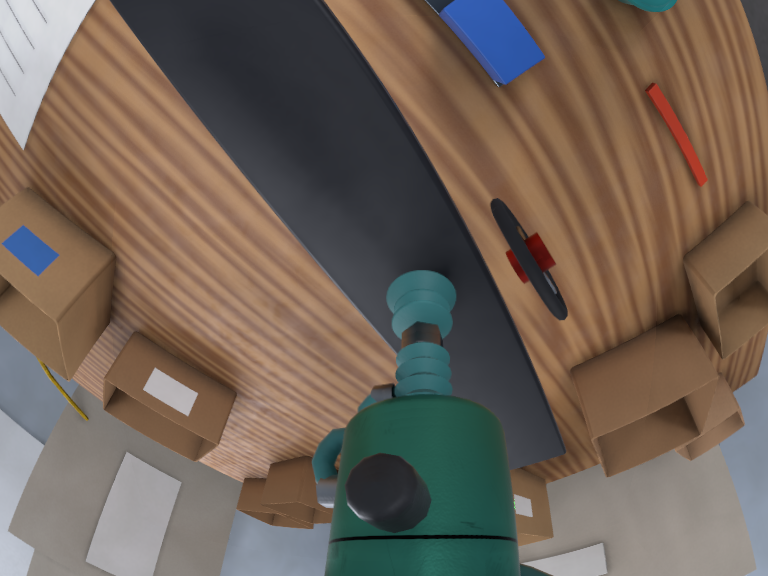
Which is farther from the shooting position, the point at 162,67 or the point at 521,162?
the point at 521,162

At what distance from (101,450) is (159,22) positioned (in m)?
1.730

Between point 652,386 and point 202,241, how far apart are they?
77.4 centimetres

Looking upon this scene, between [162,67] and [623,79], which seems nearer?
[162,67]

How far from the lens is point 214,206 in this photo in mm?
436

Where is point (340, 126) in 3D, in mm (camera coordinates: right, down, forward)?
(-12, -44, 87)

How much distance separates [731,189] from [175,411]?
108.9 centimetres

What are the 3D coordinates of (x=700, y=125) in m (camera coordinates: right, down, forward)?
(0.430, -0.221, 0.295)

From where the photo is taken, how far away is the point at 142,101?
33.6cm

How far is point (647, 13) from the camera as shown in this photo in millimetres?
227

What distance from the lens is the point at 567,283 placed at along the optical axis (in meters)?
0.479

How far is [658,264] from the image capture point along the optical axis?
44.0cm

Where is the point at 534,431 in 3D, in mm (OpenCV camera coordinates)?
(90, 86, 183)

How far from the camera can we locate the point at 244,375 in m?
0.680

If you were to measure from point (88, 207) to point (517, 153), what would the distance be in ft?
2.205

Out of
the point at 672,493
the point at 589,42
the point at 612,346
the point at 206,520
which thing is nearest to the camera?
the point at 589,42

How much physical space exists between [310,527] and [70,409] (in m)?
1.166

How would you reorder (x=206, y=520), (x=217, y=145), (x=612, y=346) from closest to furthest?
(x=217, y=145)
(x=612, y=346)
(x=206, y=520)

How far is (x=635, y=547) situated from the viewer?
764mm

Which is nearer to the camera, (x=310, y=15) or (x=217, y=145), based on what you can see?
(x=310, y=15)

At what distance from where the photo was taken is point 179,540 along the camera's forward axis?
109.2 centimetres

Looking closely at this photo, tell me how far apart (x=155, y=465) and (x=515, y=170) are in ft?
5.809

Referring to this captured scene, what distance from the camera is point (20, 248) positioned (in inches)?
13.83
